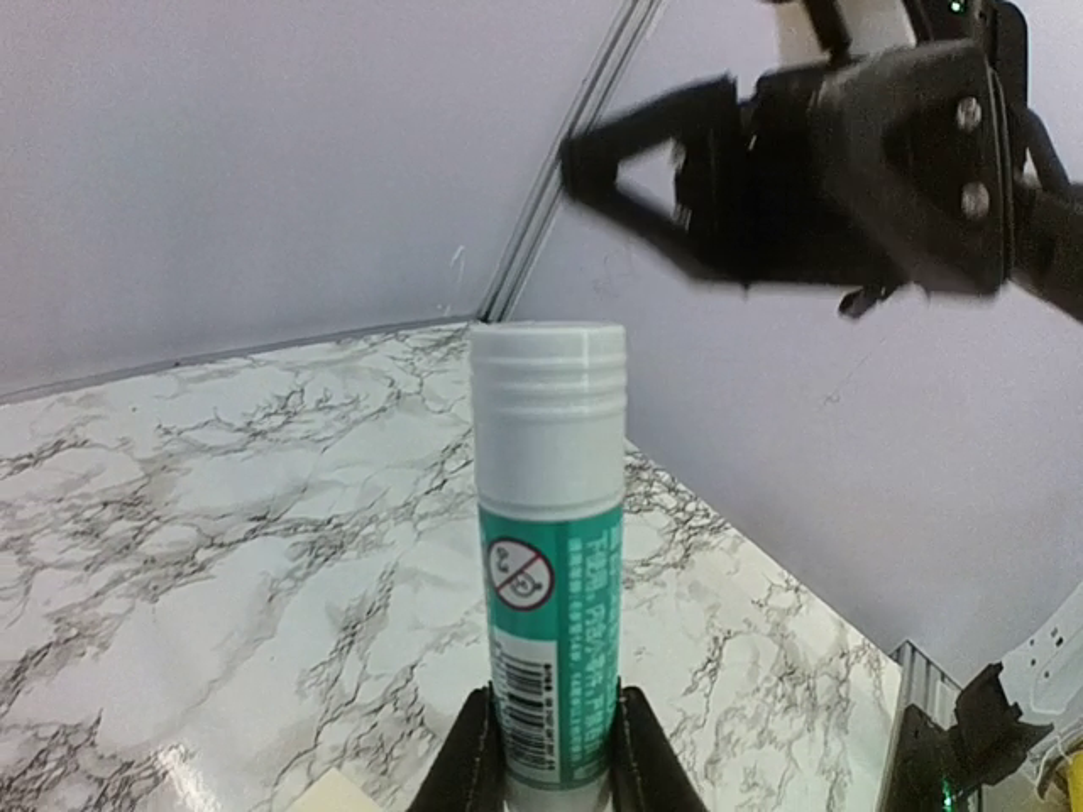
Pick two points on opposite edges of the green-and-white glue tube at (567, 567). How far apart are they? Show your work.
Real span ≈ 1.8 cm
Edge pixels: (484, 567), (620, 567)
Span in the image = 620 − 484 = 136 px
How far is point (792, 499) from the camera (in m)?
0.64
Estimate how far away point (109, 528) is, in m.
0.30
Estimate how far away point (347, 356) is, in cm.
57.5
